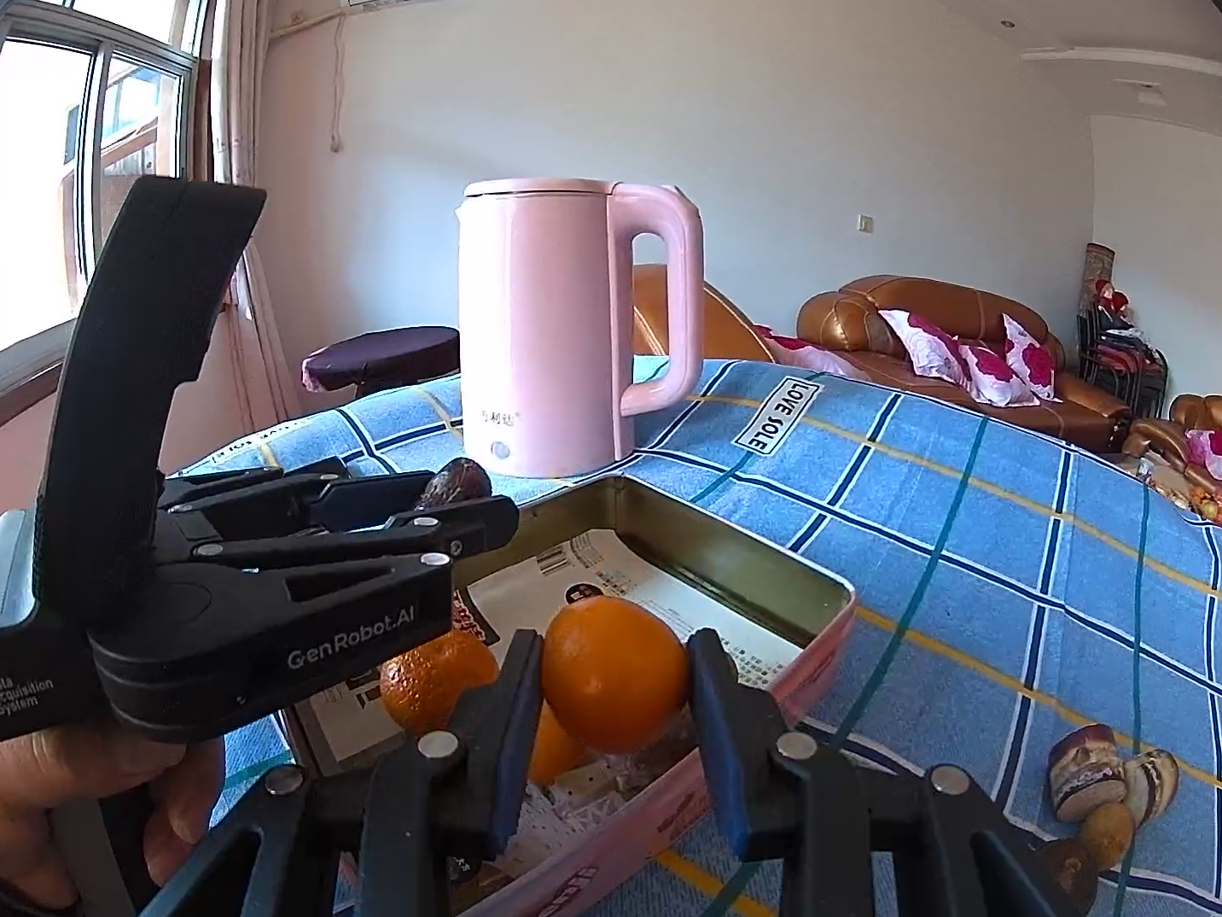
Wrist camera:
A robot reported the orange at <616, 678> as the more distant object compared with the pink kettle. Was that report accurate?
no
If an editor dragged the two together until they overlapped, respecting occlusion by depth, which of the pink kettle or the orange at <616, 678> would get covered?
the pink kettle
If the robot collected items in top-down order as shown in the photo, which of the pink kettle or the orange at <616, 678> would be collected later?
the orange
